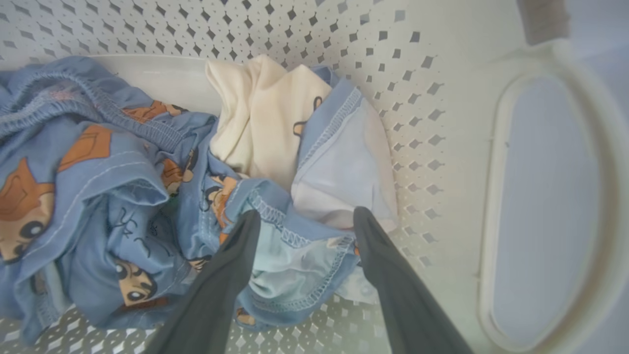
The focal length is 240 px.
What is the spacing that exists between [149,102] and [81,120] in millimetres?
41

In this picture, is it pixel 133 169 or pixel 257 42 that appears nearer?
pixel 133 169

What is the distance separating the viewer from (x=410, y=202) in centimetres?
12.5

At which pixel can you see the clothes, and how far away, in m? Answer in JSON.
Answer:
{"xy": [122, 162], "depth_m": 0.111}

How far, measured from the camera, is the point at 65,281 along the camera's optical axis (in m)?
0.127

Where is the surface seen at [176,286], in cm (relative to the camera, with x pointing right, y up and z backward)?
(-8.9, -7.5, -15.5)

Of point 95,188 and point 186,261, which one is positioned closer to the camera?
point 95,188

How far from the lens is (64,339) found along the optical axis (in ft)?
0.449

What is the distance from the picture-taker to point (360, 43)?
0.120 meters

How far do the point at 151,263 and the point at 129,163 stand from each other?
0.054 meters

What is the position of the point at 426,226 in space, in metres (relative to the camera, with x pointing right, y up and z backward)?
(0.054, -0.026, -0.114)

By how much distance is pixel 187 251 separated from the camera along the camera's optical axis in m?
0.148

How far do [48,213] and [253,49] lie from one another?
0.453ft

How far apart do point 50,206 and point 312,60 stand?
0.155 m

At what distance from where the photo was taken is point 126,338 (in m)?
0.149

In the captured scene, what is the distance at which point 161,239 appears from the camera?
5.45 inches

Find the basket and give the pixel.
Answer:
[432,123]

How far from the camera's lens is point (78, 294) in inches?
5.17
